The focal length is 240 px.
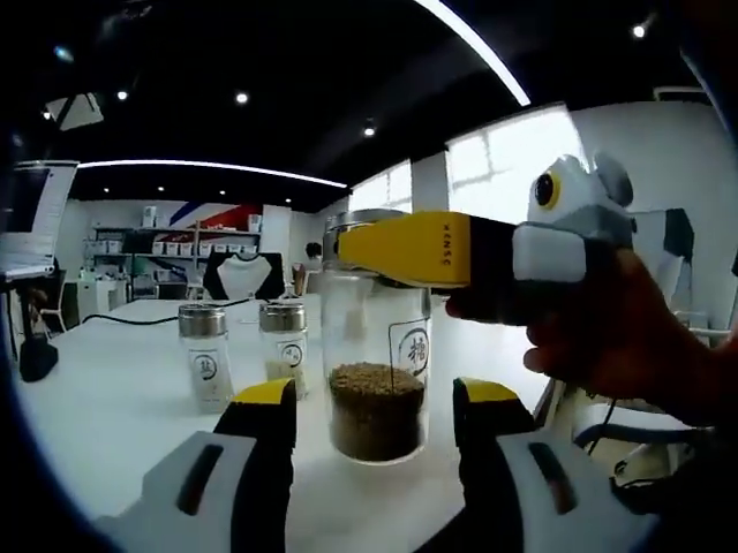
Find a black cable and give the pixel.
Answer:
[138, 323]

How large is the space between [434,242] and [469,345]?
36.6 centimetres

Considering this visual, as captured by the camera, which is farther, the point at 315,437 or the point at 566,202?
the point at 315,437

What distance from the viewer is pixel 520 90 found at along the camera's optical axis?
142.3 cm

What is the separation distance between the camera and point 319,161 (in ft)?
12.290

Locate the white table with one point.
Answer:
(115, 392)

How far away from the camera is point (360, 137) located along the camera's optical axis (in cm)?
305.0

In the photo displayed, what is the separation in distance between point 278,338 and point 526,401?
23.2cm

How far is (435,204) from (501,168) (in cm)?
98.1

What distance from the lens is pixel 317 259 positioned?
121.84 inches

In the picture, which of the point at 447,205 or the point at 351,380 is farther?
the point at 447,205

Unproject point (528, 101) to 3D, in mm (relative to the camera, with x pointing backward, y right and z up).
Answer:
(-1534, 1466, 1673)

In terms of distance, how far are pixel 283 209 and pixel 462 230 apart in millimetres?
5673

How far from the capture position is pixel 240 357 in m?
0.286

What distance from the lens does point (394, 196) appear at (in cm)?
363.2

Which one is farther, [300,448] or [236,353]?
[236,353]

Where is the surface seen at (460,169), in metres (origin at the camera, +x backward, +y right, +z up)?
(-2.688, 1.042, 1.311)

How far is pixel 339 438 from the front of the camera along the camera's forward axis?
97 mm

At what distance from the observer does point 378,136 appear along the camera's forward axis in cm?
299.5
